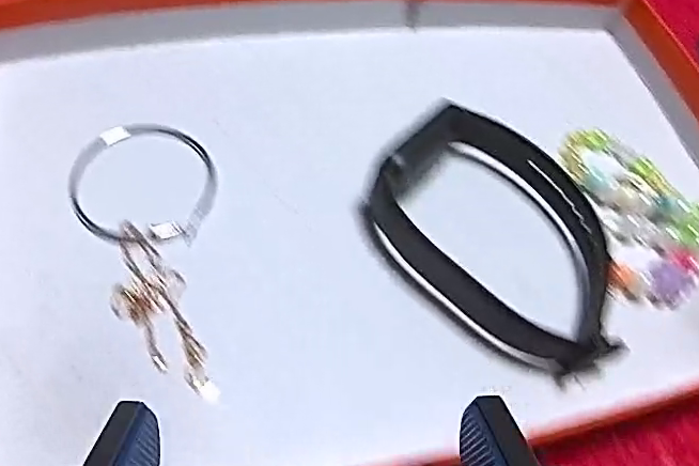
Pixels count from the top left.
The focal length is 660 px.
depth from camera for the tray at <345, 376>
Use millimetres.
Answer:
188 mm.
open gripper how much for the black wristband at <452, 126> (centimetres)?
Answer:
About 8.6 cm.
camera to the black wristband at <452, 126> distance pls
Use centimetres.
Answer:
Roughly 22.1 cm.
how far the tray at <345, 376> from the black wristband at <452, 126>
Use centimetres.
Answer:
They're about 9.4 cm apart.
